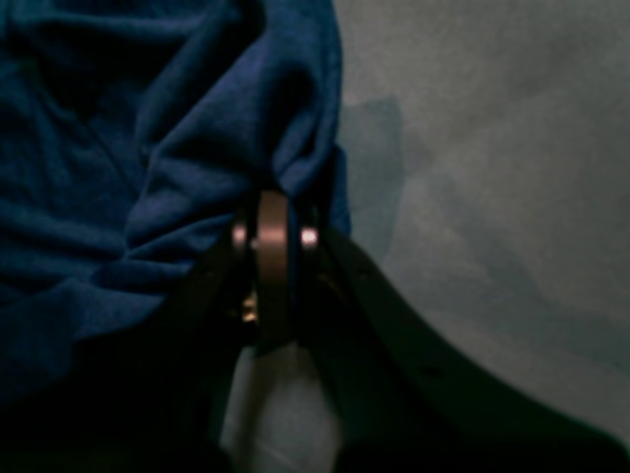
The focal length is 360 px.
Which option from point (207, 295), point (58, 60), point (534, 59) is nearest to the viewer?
point (207, 295)

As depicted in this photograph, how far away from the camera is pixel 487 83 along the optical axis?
10.6cm

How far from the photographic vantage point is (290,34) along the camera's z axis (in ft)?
0.340

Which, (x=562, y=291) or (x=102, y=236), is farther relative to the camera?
(x=102, y=236)

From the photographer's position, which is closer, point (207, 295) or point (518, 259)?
point (207, 295)

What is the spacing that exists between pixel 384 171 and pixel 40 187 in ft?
0.550

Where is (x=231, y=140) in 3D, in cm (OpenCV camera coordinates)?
(-2.6, -2.9, 10.9)

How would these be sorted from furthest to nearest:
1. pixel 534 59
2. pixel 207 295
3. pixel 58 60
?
pixel 58 60
pixel 534 59
pixel 207 295

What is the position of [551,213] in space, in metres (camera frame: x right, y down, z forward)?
(0.062, -0.006, 0.100)

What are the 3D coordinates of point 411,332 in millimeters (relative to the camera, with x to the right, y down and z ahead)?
(17, 18, 67)

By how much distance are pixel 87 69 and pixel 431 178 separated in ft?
0.490

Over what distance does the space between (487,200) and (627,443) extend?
68 millimetres

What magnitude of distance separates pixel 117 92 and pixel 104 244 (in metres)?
0.066

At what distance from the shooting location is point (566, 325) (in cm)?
9.9

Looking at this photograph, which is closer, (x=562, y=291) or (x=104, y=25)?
(x=562, y=291)

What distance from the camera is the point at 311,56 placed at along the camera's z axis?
104mm

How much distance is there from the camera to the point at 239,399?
0.135m

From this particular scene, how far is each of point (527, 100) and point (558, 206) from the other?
3.0cm

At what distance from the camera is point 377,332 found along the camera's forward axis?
0.066 m

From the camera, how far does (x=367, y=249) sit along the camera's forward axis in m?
0.118

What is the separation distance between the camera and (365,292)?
76 mm

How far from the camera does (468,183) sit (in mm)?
108

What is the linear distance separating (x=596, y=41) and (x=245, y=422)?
0.159m
